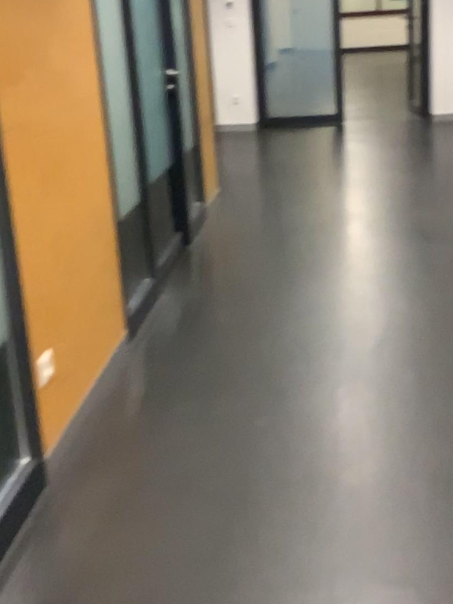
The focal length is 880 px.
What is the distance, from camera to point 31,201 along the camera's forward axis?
9.08ft

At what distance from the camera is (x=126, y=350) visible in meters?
3.66

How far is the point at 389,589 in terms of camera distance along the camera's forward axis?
85.3 inches

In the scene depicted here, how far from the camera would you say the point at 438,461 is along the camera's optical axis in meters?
2.69

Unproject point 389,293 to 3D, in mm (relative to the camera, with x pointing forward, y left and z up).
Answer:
(4132, -767, 42)

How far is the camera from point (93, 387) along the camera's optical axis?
3353 millimetres

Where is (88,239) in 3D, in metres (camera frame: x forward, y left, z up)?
(3.39, 0.52, 0.24)

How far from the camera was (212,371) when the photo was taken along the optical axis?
11.4 ft

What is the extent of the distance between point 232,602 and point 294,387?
3.85 ft

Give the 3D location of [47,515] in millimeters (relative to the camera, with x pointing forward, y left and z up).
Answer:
(2631, 507, -603)

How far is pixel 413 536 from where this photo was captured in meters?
2.36

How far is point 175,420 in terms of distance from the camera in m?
3.10

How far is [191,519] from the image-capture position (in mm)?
2527
